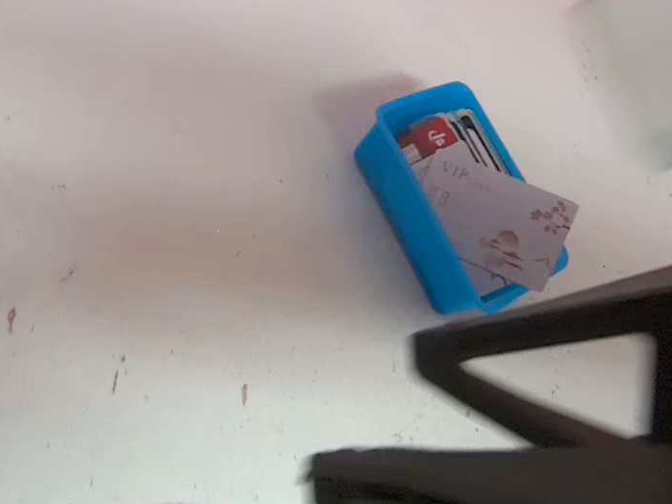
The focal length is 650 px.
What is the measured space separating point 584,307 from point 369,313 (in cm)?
22.3

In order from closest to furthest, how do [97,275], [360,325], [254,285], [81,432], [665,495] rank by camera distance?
[665,495]
[81,432]
[97,275]
[254,285]
[360,325]

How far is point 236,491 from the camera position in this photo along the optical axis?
31.5 centimetres

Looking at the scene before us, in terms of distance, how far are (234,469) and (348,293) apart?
12.2 centimetres

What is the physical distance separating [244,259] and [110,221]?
7.9cm

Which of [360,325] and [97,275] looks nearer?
[97,275]

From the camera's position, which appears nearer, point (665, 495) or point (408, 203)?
point (665, 495)

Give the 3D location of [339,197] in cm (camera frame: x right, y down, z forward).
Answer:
(-0.1, -3.3, 41.9)

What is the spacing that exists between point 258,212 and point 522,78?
11.82 inches

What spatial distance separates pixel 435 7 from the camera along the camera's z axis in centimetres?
55.0

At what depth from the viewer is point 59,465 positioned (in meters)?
0.27

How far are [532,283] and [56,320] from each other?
27.6cm

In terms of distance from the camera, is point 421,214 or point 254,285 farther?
point 421,214

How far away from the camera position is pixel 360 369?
0.38 m

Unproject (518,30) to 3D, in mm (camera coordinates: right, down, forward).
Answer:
(152, -183, 602)

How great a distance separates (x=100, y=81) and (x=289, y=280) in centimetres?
15.3

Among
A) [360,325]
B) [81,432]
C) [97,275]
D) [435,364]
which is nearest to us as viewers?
[435,364]

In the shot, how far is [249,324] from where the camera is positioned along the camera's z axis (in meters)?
0.35

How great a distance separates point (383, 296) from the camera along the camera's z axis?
0.41 metres

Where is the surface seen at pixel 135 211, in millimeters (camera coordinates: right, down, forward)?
(-109, -21, 332)

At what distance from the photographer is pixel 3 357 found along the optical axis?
271 mm

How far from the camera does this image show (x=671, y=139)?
11.4 centimetres

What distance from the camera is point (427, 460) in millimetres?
144
